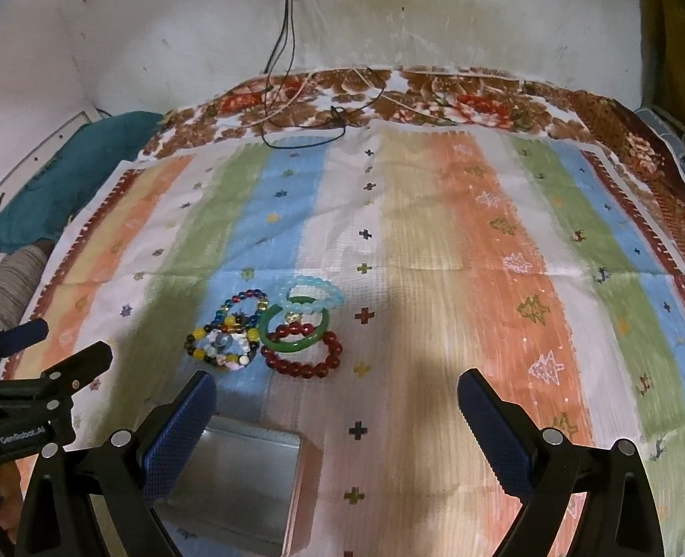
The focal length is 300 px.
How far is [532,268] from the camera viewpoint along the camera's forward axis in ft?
1.03

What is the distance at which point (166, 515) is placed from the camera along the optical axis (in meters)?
0.17

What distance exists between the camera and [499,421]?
0.248 feet

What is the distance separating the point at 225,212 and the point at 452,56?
0.77 metres

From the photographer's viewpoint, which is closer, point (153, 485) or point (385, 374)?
point (153, 485)

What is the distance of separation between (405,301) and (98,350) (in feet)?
0.88

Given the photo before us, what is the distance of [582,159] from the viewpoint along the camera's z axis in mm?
485

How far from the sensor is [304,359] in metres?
0.28

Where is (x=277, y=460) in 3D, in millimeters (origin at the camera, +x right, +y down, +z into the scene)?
(-54, 150, 213)

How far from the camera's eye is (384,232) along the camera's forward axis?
0.37 meters

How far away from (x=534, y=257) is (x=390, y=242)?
18.8 centimetres

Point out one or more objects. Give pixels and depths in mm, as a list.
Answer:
- empty tin box (244, 483): 202 mm
- striped cloth (441, 227): 371 mm

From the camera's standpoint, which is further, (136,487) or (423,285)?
(423,285)

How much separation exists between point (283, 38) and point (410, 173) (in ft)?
2.10

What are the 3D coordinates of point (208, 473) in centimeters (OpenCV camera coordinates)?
(-11.9, 17.0, 20.7)

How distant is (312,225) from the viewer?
39.4 centimetres

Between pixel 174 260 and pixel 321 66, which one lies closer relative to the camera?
pixel 174 260

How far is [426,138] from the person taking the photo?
548 millimetres
